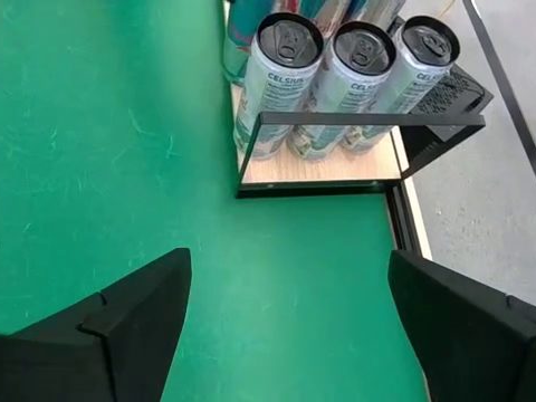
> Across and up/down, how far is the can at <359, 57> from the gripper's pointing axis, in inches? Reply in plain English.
You'd move 2.8 in right and 2.5 in up.
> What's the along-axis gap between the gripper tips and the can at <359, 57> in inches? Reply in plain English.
8.5 in.
